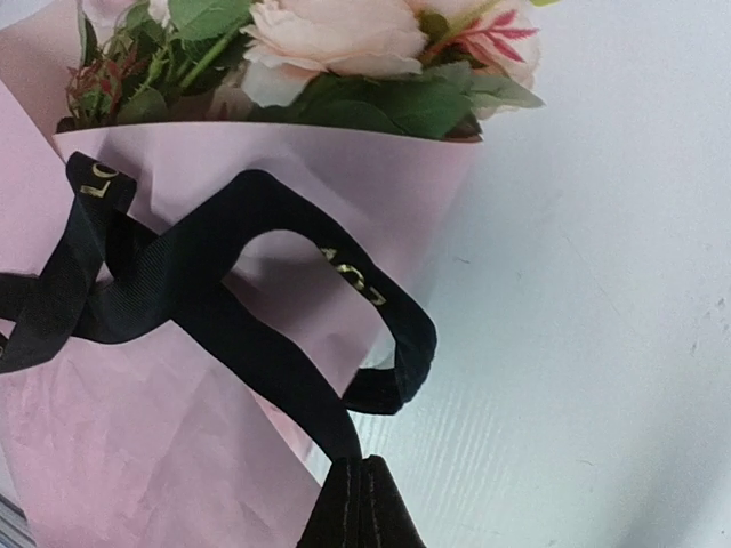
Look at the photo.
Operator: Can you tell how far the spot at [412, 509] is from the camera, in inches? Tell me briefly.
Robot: Around 7.6 in.
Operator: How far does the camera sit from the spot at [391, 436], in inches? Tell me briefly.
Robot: Somewhere near 7.5 in.
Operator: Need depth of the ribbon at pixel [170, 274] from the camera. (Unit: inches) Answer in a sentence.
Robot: It's 4.7 in away.
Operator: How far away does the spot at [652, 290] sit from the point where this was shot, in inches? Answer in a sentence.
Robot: It's 6.7 in away.
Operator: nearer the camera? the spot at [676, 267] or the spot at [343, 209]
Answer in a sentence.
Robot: The nearer one is the spot at [343, 209].
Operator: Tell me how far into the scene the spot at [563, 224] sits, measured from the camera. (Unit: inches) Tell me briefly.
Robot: Roughly 6.8 in.
